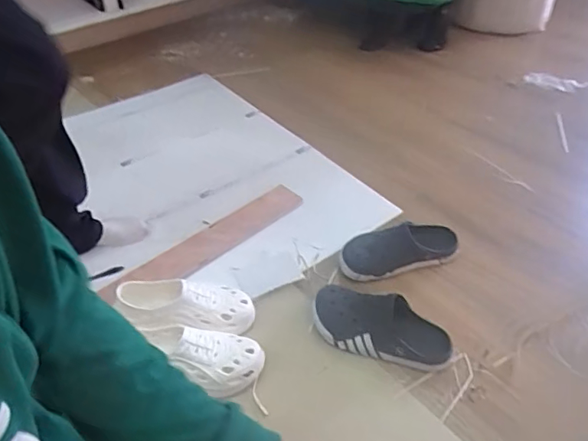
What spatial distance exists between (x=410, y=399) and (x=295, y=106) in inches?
42.05

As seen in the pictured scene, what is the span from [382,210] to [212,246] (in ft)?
1.40

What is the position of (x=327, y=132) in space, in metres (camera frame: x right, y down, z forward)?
(0.109, -0.290, 1.622)

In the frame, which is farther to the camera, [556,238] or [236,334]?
[556,238]

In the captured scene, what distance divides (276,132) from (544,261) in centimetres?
79.5

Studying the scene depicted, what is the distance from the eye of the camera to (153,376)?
0.42m

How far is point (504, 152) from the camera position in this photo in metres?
1.42

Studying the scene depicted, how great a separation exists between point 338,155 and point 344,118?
250mm

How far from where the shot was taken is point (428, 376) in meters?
0.90

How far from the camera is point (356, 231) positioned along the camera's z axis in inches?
45.60

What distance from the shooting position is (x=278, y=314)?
0.99 m

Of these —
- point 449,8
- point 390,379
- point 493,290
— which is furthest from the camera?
point 449,8

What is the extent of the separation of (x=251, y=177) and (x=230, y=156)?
11.5 cm

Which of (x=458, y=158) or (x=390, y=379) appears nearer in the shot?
(x=390, y=379)

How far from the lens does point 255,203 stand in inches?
48.51

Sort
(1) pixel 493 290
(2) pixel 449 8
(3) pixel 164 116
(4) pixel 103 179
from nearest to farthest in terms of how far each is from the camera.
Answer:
(1) pixel 493 290 → (4) pixel 103 179 → (3) pixel 164 116 → (2) pixel 449 8

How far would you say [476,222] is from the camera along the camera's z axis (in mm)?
1243

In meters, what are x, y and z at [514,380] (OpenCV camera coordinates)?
(0.403, 0.294, 0.905)

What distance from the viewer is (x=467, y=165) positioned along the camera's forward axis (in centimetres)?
140.4

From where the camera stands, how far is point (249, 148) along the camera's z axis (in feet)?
4.70

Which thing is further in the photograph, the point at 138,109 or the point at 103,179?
the point at 138,109

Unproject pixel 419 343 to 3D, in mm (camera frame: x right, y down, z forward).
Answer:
(229, 225, 905)

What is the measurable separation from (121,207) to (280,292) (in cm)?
55.6
